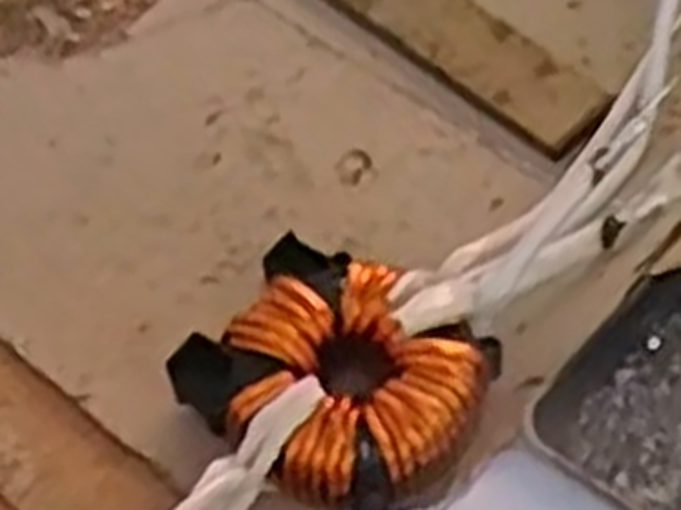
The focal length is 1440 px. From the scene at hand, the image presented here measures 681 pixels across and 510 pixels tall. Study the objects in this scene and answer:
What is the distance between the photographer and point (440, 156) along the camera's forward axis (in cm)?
79.8

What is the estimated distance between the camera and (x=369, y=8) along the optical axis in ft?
2.863

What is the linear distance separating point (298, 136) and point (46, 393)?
0.700ft

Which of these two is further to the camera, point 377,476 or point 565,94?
point 565,94

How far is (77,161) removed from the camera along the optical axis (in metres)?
0.812

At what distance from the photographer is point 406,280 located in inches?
27.09

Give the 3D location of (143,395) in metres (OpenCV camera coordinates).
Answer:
(-0.099, 0.070, 0.716)

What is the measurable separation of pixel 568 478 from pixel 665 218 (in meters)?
0.158

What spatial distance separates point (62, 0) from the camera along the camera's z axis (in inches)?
34.99

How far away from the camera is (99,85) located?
853mm

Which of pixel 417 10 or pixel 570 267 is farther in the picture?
pixel 417 10

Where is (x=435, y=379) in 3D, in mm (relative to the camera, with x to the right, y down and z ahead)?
(44, 57, 665)

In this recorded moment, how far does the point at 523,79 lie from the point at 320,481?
29.6 centimetres

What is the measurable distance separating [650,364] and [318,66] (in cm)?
28.2

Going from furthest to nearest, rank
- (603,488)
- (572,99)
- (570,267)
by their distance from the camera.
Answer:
(572,99), (570,267), (603,488)

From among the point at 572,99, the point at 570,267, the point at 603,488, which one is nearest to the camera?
the point at 603,488

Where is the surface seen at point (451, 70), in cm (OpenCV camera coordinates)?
(6.3, -10.5, 83.5)

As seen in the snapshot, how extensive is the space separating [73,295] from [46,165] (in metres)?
0.098

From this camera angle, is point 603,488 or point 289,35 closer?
point 603,488

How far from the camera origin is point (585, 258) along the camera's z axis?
2.398ft

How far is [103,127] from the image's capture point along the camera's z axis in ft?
2.713

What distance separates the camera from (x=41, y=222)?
0.780 metres

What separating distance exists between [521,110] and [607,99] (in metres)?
0.047
